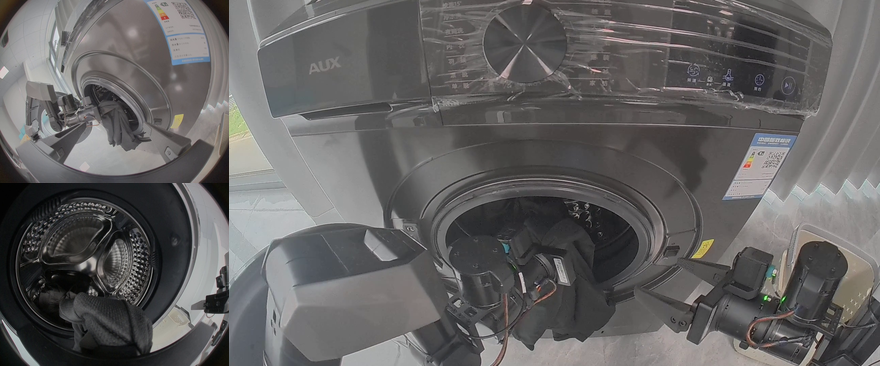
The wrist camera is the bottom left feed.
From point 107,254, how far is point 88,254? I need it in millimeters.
About 96 mm, straight-line.
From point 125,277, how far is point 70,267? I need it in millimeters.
About 316 mm, straight-line.
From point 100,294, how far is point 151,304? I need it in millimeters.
About 319 mm, straight-line.
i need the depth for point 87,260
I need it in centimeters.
Somewhere near 25.4 cm.
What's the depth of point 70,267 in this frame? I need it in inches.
9.6 in or so.
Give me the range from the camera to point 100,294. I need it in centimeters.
38.9 cm, roughly.
